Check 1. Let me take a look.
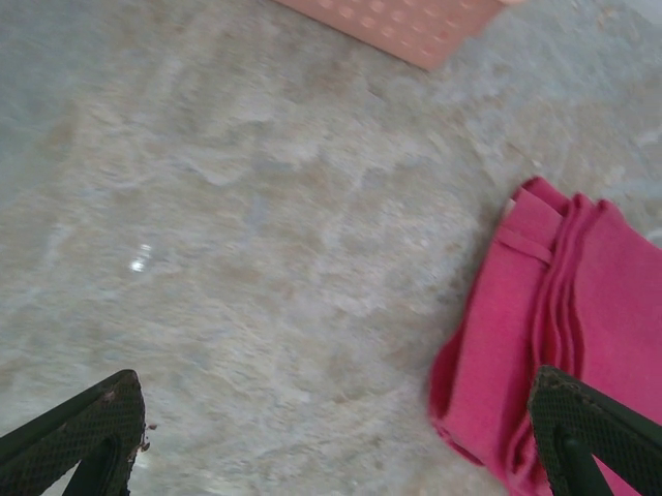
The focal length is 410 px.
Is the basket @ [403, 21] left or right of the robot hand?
Right.
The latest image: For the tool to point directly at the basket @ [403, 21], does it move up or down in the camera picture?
Up.
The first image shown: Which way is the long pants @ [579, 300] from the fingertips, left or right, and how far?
16.6 cm to the right.
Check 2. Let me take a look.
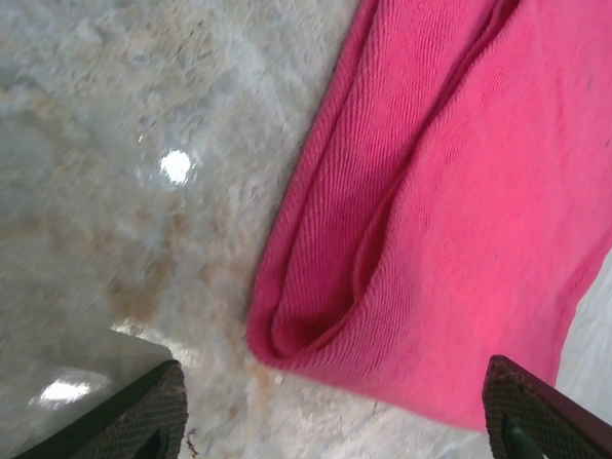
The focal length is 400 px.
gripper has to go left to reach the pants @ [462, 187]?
Nope.
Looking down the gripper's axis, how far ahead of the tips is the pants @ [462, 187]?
6.9 cm.
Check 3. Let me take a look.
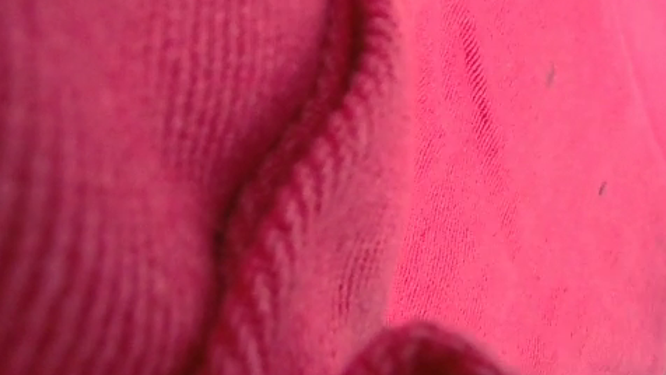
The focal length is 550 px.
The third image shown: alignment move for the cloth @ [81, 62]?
2.7 cm to the left, then 5.2 cm up.
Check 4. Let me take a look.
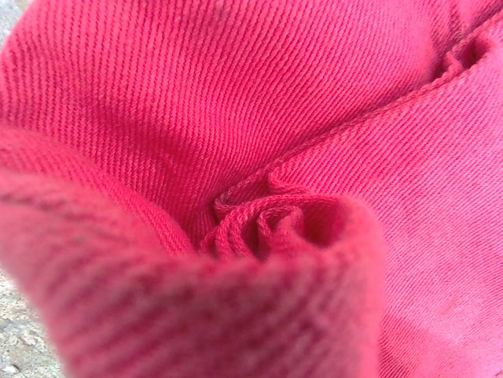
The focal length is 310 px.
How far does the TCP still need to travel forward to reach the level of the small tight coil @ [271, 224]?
0.6 cm.
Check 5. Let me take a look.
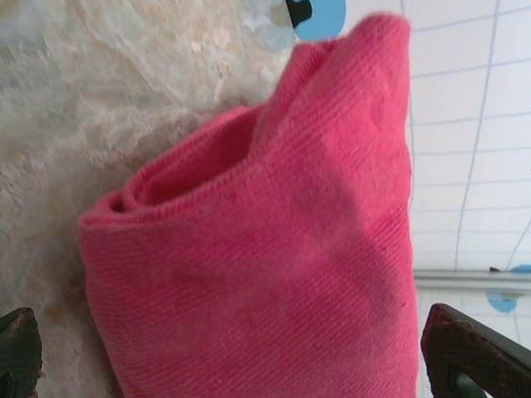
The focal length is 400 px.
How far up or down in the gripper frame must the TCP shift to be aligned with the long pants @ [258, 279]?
0.8 cm up.
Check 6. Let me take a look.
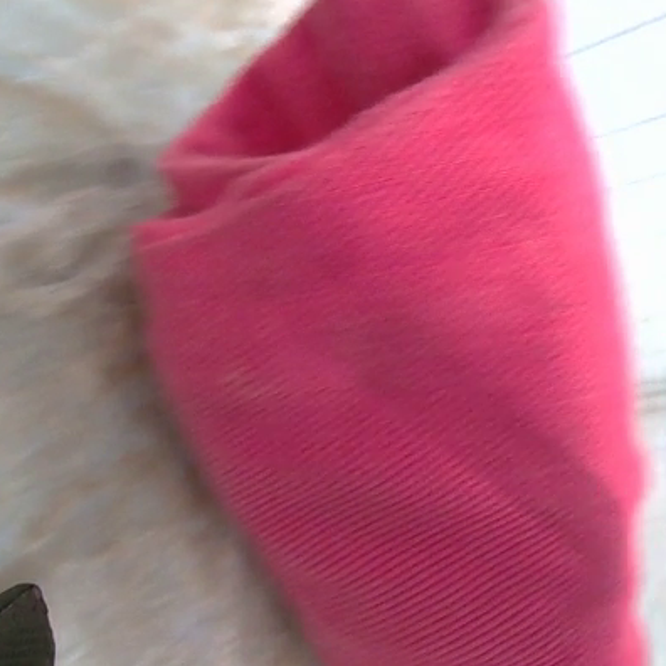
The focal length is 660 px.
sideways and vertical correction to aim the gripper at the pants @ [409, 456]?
0.7 cm to the right, then 1.5 cm up.
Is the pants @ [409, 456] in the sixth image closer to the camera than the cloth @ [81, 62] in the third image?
Nope.
